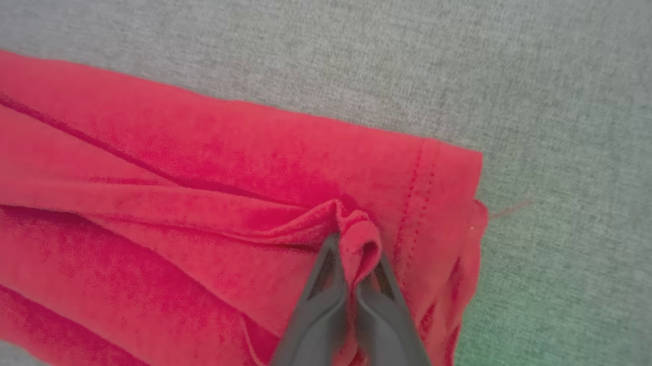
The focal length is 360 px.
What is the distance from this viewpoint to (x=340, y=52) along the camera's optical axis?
136 mm

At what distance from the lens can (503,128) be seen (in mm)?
121

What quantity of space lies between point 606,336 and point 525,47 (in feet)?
0.32

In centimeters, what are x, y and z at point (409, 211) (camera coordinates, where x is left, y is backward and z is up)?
(-2.3, -9.8, -0.8)

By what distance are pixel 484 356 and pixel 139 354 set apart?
10.3cm

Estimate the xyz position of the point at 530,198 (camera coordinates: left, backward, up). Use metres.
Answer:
(-0.066, -0.114, -0.005)

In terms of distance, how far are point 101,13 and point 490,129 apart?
16.3 centimetres

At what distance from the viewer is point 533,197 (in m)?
0.11

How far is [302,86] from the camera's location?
134 mm

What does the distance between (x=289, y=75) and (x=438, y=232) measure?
7.9 cm

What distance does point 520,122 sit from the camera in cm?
12.1

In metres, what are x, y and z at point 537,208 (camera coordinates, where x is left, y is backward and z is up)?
(-0.068, -0.113, -0.008)

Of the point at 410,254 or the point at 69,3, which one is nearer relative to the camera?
the point at 410,254

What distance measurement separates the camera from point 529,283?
0.11 meters

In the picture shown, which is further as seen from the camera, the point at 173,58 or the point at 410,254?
the point at 173,58

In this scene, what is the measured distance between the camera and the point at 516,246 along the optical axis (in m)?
0.11

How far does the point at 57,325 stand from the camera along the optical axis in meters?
0.12

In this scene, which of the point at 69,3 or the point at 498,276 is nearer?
the point at 498,276

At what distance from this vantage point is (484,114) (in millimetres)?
123

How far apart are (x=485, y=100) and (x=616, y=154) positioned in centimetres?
4.5
